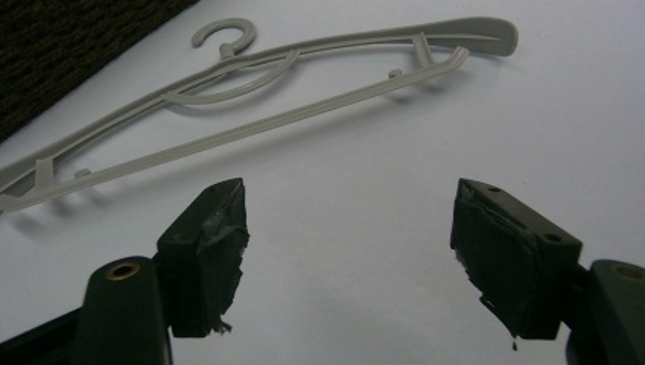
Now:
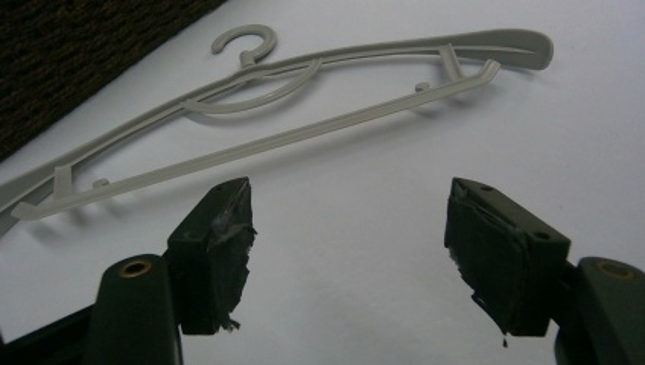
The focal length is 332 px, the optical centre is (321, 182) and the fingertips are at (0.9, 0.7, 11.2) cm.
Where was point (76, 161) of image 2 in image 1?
[58, 154]
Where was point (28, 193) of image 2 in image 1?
[10, 186]
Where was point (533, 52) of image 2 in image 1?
[500, 39]
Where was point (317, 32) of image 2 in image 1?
[295, 24]
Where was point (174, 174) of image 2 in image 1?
[156, 162]
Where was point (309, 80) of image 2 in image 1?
[287, 70]
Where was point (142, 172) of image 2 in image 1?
[124, 163]
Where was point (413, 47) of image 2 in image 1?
[387, 37]
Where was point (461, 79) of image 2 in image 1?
[432, 66]
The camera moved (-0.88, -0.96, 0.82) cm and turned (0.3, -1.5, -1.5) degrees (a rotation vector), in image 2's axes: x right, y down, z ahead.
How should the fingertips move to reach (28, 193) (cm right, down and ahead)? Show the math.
In image 1: (10, 186)
Lens distortion: small
Without the rotation = (10, 186) rotated by (-0.3, 1.5, 1.5) degrees = (26, 180)
Disparity in y = 180 - 193 = -13 px
Pixels from centre = 180 - 182 = -2 px
Depth = (focal length * move down - pixels from centre * move ahead) / disparity = (332 * (-0.96) - (-2) * 0.82) / (-13) = (-318.72 - (-1.64)) / (-13) = -317.08 / (-13) = 24.4 cm
Right of the camera ~ -21.8 cm
Down from the camera ~ 0.9 cm
Offset = (right, down, depth) - fingertips = (-21.8, 0.9, 24.4) - (0.9, 0.7, 11.2) = (-22.7, 0.2, 13.2) cm
Between the fingers? no
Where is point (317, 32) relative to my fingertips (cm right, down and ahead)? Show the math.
In image 1: (295, 24)
Lens distortion: small
Without the rotation = (295, 24) rotated by (-0.3, 1.5, 1.5) degrees = (308, 26)
Disparity in x = 308 - 317 = -9 px, too small to triangulate
Estimated depth ~ 31.6 cm
Right of the camera = (x - centre x) * depth / focal length = (317 - 321) * 31.6 / 332 = -0.4 cm
Down from the camera = (y - centre y) * depth / focal length = (32 - 182) * 31.6 / 332 = -14.3 cm
Offset = (right, down, depth) - fingertips = (-0.4, -14.3, 31.6) - (0.9, 0.7, 11.2) = (-1.3, -15.0, 20.4) cm
Between the fingers? no
